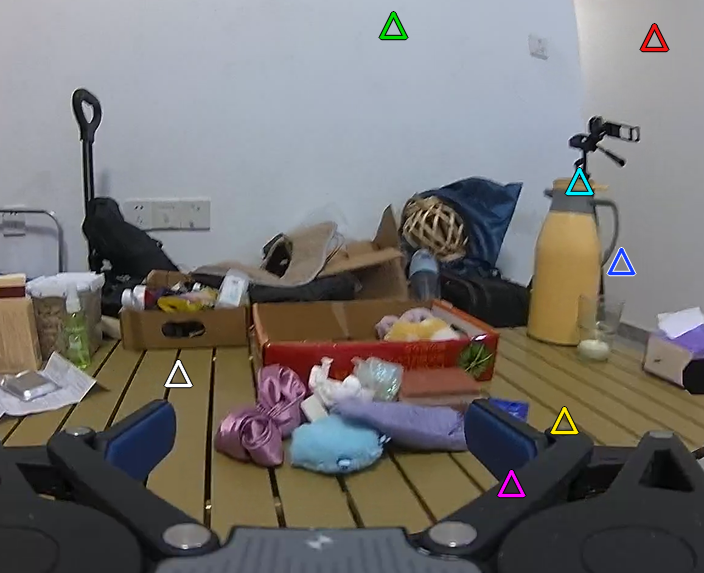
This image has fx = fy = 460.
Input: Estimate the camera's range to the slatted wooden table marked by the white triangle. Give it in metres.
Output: 0.607 m.
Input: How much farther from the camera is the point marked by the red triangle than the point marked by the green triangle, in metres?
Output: Roughly 0.646 m farther from the camera.
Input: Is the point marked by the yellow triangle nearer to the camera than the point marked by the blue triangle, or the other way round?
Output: The point marked by the yellow triangle, by the look of it.
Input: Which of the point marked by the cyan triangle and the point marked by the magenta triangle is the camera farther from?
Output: The point marked by the cyan triangle is deeper.
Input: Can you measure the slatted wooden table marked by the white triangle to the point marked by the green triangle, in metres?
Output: It comes to 1.254 m.
